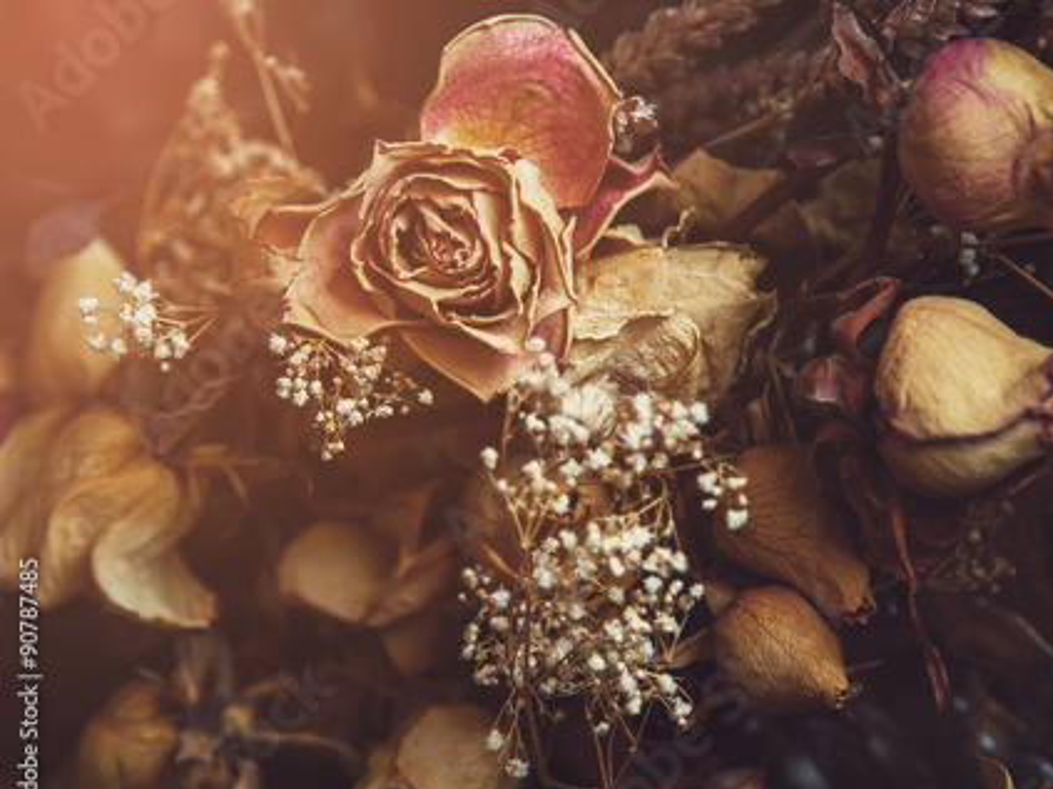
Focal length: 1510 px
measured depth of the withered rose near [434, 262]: 22.4 cm
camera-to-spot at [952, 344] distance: 21.7 cm
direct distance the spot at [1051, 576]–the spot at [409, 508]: 11.4 cm
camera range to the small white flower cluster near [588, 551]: 22.9 cm
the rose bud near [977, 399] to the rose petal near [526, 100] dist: 8.2 cm
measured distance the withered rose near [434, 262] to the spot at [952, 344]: 7.6 cm
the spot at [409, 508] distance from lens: 25.8 cm
